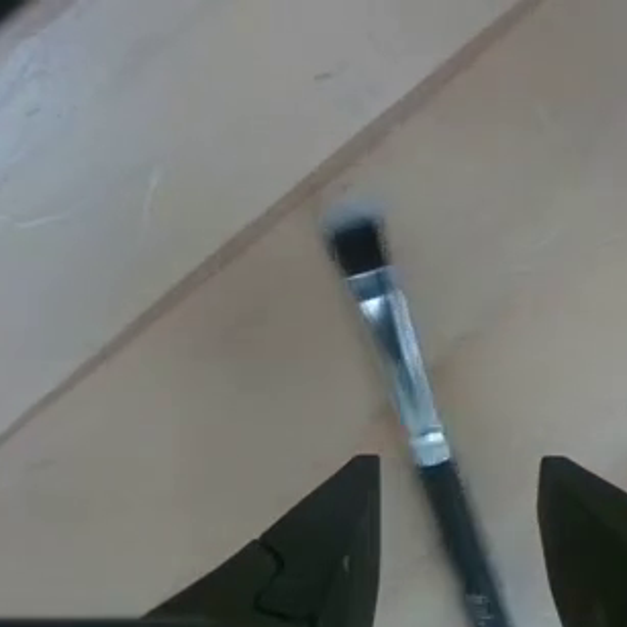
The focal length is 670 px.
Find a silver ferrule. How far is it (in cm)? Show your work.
Location: (374, 288)
Edges: (368, 272), (442, 460)
Apparent span = sqrt((442 - 368)^2 + (460 - 272)^2) = 202 px
Actual span: about 4.1 cm
Depth = focal length * actual span / apparent span = 670 * 4.1 / 202 = 13.6 cm
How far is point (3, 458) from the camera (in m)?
0.111
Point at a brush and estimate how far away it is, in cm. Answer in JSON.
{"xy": [352, 223], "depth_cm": 12.2}
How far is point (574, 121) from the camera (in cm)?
13.1
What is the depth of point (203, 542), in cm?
12.4
